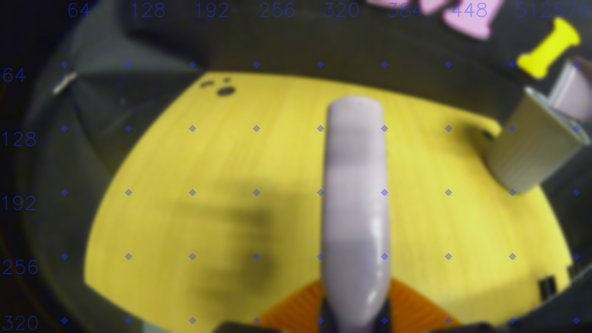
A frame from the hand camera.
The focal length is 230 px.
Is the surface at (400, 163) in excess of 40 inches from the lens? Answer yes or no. no
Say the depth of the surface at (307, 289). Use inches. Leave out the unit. 4.6
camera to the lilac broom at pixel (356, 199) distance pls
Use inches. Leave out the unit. 4.4
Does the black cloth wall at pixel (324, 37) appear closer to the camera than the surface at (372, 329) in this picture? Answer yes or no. no
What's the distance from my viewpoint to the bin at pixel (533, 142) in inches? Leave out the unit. 11.3
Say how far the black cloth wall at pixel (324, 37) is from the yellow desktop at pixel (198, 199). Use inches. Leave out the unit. 20.8
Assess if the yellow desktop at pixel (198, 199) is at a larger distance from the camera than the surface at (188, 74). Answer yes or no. no
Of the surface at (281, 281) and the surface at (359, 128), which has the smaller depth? surface at (359, 128)
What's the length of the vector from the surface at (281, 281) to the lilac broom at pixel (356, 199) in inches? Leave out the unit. 9.4
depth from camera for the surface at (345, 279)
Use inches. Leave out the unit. 3.8
